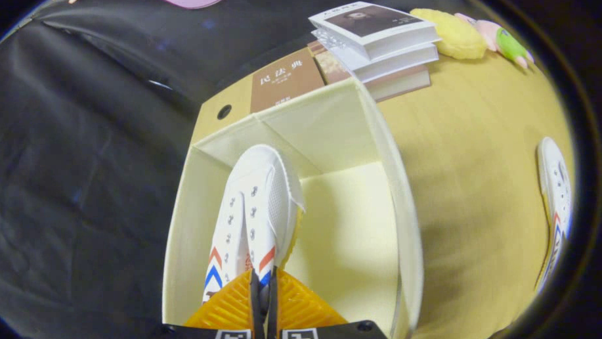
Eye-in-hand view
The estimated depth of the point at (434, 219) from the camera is 231 mm.
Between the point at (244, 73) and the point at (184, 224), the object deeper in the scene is the point at (244, 73).
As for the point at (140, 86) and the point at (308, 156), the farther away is the point at (140, 86).
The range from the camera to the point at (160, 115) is 674 mm.
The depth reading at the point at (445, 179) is 244 mm.
